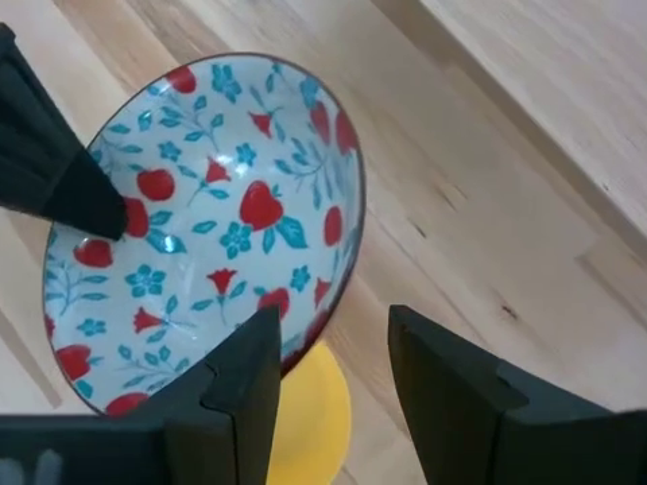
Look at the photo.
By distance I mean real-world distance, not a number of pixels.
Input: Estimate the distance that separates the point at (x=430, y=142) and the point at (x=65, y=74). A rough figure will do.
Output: Estimated: 0.28 metres.
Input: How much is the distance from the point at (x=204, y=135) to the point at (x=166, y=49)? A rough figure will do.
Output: I get 0.20 metres.
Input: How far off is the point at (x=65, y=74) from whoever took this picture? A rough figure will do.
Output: Close to 0.32 metres.
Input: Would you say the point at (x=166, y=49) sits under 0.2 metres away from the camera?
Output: no
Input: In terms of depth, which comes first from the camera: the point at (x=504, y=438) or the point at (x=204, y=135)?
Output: the point at (x=504, y=438)
